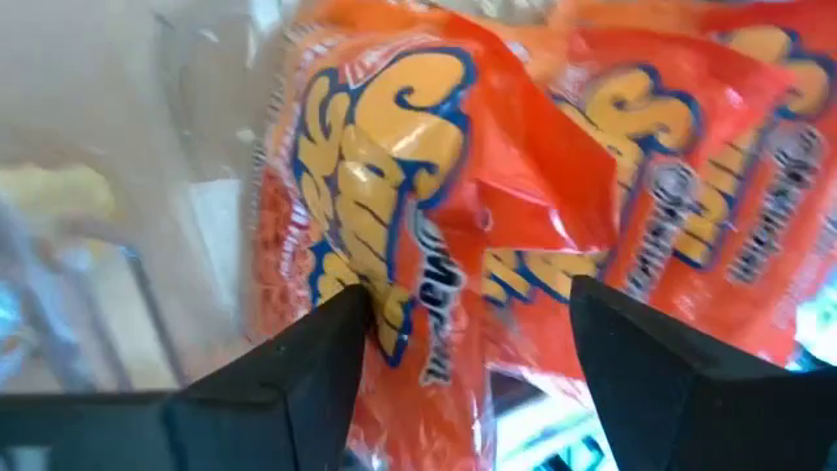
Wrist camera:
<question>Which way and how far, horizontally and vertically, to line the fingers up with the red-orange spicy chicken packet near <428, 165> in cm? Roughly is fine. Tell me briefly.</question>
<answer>1 cm left and 4 cm up, then it's aligned.</answer>
